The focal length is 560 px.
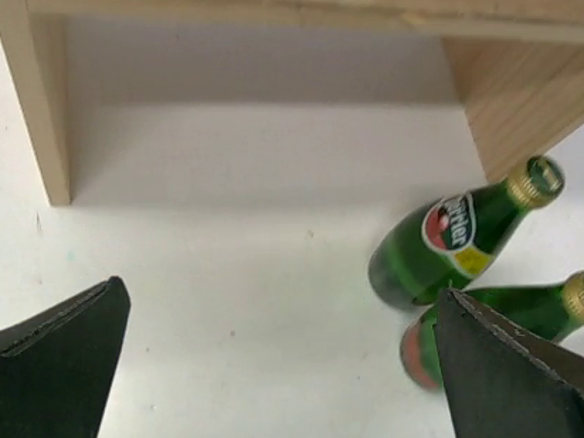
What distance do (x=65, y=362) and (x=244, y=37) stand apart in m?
0.449

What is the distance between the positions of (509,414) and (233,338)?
1.063ft

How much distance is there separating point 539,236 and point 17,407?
0.510 m

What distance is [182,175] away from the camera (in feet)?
1.461

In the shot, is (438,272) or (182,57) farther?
(182,57)

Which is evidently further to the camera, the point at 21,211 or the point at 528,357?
the point at 21,211

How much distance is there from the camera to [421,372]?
40.6 centimetres

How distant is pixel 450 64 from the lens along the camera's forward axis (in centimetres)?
57.3

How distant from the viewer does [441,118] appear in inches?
21.41

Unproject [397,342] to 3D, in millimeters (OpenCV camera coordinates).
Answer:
(84, 98, 439)

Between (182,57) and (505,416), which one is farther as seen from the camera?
(182,57)

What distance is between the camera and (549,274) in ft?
1.657

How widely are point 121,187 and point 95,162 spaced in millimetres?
29

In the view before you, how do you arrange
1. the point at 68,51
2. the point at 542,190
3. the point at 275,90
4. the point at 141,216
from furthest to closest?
the point at 275,90, the point at 68,51, the point at 141,216, the point at 542,190

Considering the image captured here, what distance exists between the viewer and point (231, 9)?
0.252 meters

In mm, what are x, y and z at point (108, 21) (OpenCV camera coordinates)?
(-158, -170, 483)

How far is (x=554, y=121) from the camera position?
17.59 inches

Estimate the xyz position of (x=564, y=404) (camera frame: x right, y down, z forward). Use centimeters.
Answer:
(3.8, 2.6, 7.6)

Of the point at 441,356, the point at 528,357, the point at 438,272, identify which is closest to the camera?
the point at 528,357

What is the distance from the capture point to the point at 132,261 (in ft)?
1.338

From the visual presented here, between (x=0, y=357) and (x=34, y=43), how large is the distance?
20.7cm

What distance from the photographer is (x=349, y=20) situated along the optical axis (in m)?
0.272

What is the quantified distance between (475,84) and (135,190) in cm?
33.5
